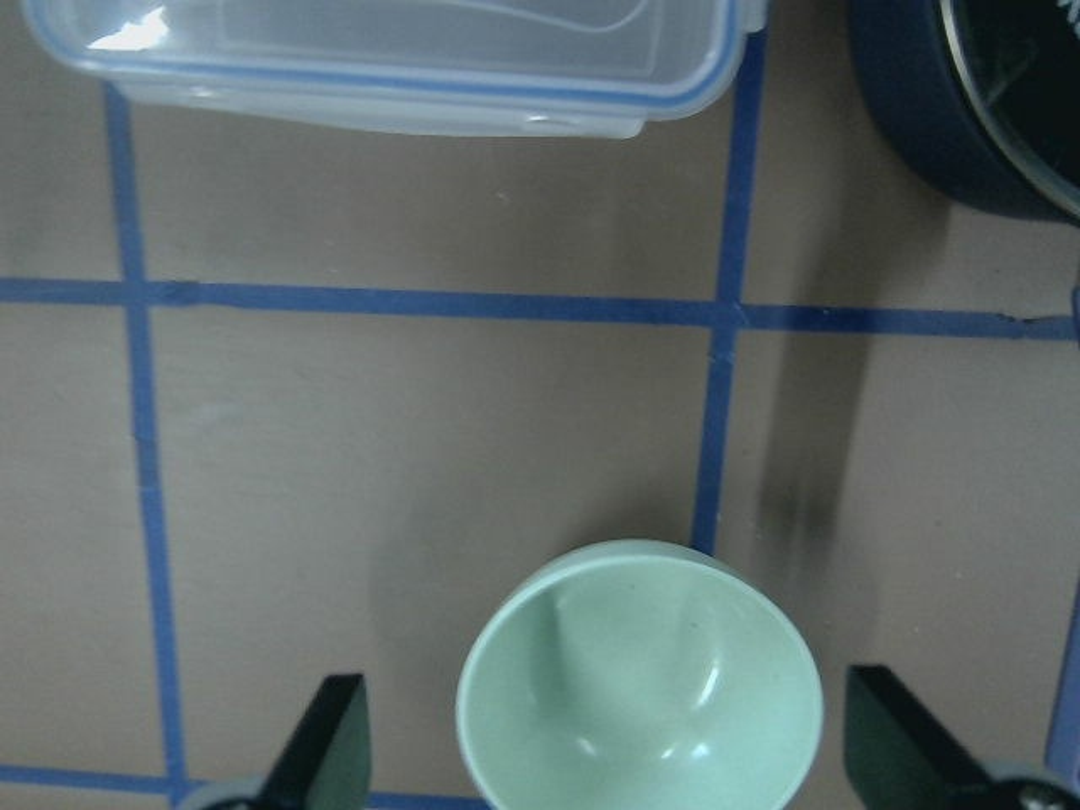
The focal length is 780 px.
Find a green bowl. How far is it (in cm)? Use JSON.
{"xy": [635, 679], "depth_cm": 34.3}
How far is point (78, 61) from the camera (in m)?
0.223
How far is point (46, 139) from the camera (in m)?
0.302
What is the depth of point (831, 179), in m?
0.289
